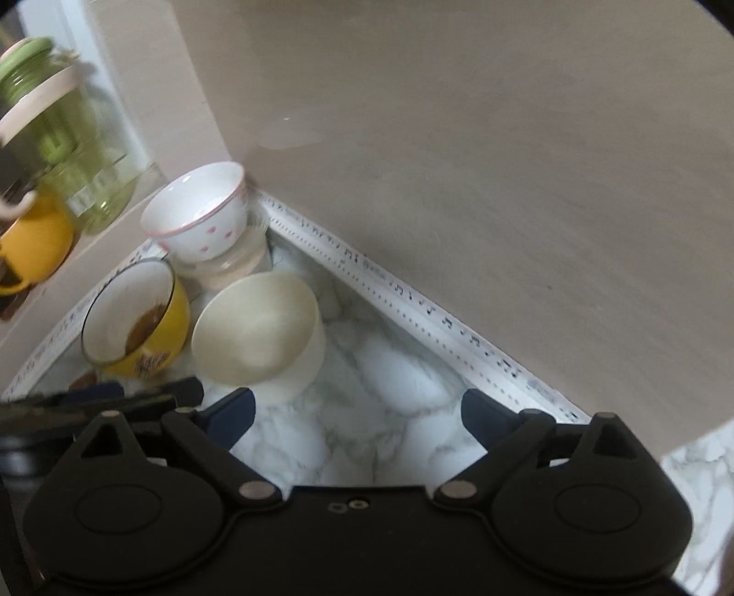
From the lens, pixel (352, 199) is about 0.222 meters away.
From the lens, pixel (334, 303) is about 0.329 meters away.
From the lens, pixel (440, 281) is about 0.211 meters away.
